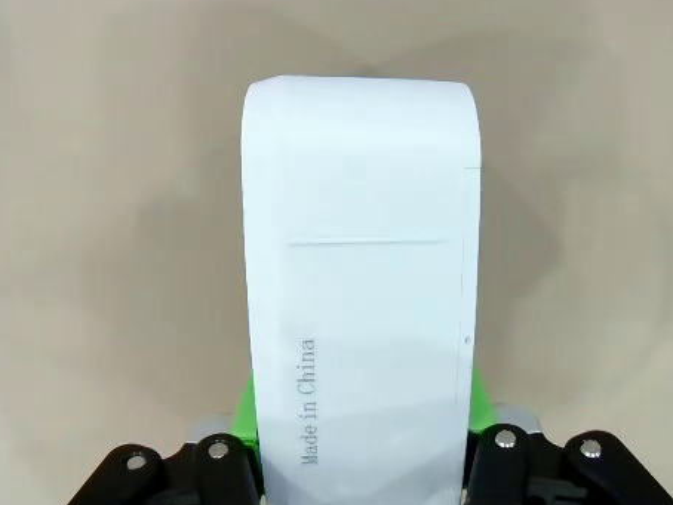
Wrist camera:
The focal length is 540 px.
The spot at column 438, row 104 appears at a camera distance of ten centimetres.
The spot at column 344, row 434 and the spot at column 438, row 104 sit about seven centimetres from each other.
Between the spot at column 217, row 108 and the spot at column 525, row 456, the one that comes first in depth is the spot at column 525, row 456.
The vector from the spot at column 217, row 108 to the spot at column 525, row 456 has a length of fourteen centimetres.
